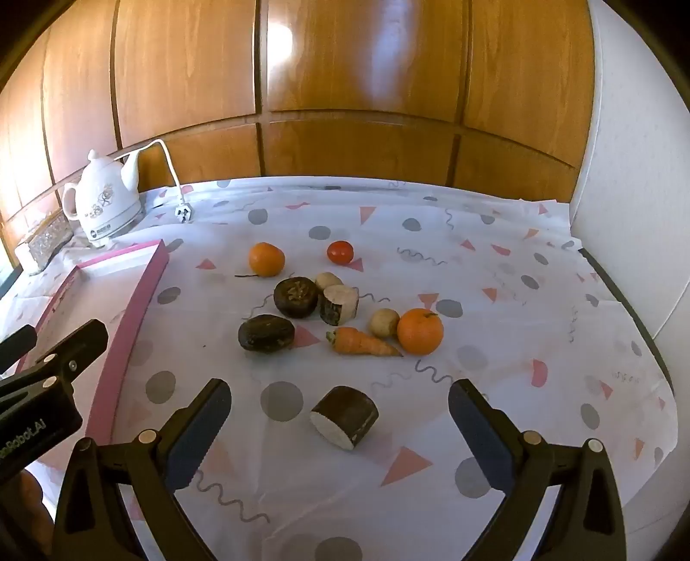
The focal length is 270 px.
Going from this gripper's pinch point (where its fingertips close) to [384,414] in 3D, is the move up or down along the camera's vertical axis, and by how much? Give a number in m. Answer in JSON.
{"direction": "down", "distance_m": 0.044}

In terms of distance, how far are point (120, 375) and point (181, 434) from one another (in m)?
0.18

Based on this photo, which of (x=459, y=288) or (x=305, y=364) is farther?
(x=459, y=288)

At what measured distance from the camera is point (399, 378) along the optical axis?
0.20 metres

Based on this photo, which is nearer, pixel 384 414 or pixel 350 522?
pixel 350 522

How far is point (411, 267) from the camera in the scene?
31.2cm

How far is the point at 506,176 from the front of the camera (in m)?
0.46

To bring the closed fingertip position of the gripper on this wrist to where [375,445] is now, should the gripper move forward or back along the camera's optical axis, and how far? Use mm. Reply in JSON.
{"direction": "forward", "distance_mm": 26}

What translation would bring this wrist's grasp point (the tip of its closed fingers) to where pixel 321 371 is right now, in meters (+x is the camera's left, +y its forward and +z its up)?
(0.015, 0.071, -0.019)

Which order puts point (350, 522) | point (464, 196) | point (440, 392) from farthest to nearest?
point (464, 196)
point (440, 392)
point (350, 522)

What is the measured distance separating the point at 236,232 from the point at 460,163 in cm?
45.6

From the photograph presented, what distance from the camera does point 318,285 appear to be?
25.2 cm

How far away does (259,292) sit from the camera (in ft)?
0.87

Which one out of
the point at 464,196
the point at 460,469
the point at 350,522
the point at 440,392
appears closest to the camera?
the point at 350,522

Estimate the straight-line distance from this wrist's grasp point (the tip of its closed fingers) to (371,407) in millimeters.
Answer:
40

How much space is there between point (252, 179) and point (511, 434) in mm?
540

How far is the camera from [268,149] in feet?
1.50

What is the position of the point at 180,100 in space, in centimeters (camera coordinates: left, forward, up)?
(32.6, 35.2, 41.0)

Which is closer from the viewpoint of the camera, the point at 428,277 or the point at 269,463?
the point at 269,463

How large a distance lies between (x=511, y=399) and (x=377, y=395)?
117mm

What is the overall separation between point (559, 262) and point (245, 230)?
0.54 metres

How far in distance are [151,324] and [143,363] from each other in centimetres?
4.9

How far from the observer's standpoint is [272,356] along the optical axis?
8.18 inches

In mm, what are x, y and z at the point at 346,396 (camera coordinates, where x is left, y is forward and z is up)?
(-4, 153, -58)

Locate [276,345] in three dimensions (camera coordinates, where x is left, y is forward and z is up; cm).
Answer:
(4.7, 19.3, -3.3)

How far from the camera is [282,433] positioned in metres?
0.16

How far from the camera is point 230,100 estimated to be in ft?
1.22
